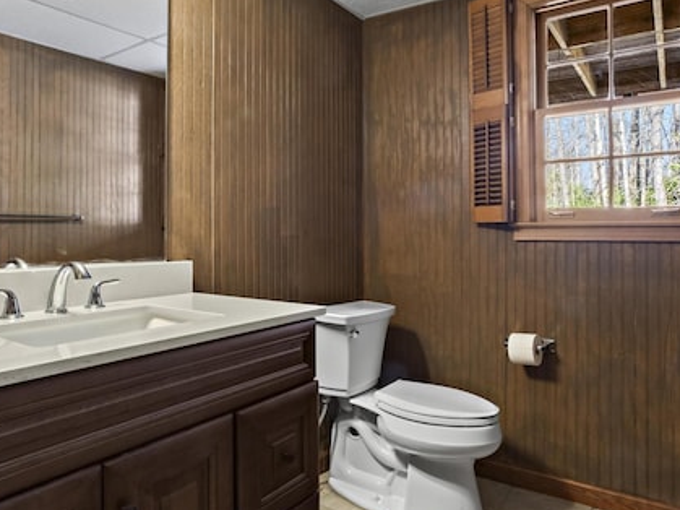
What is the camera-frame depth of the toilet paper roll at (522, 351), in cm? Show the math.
Opposite edges: (505, 349), (542, 349)
True size parallel to the image plane ≈ 15.8 cm
Apparent size = 542 − 505 = 37 px
Focal length ≈ 510 px
Depth = focal length × true size ÷ apparent size = 510 × 15.8 ÷ 37 = 217.8 cm
